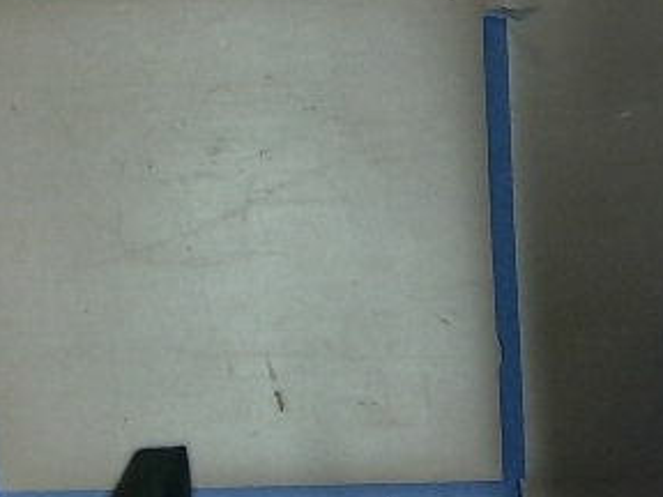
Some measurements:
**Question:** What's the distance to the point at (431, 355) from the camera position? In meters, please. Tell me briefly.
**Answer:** Estimated at 0.469 meters.

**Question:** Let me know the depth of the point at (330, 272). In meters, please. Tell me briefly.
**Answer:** Looks like 0.466 meters.

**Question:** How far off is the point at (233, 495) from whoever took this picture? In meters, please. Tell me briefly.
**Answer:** Around 0.500 meters.

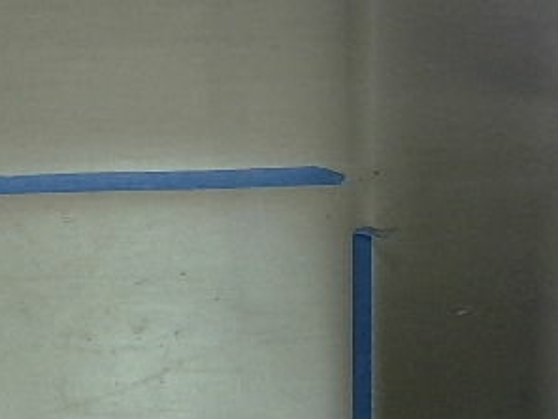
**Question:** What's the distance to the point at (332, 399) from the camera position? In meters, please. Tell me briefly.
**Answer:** Estimated at 0.472 meters.

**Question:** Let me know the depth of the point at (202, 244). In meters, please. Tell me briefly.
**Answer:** Looks like 0.469 meters.

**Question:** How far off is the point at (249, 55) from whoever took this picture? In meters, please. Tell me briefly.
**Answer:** Around 0.460 meters.

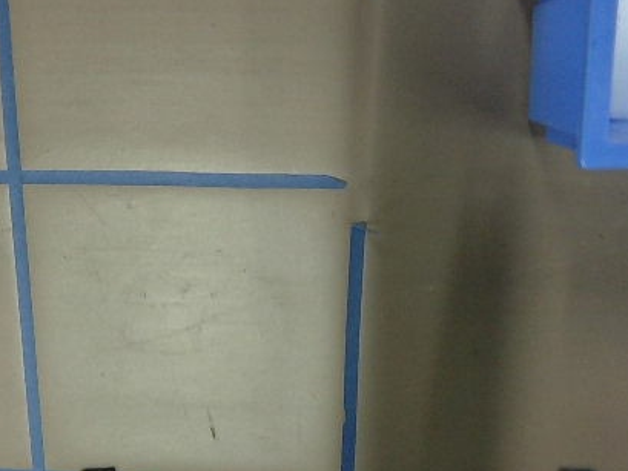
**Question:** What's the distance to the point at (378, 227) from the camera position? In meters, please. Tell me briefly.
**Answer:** Estimated at 0.490 meters.

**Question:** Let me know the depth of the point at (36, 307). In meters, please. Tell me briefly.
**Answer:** Looks like 0.510 meters.

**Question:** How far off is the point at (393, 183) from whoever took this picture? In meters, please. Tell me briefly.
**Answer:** Around 0.483 meters.

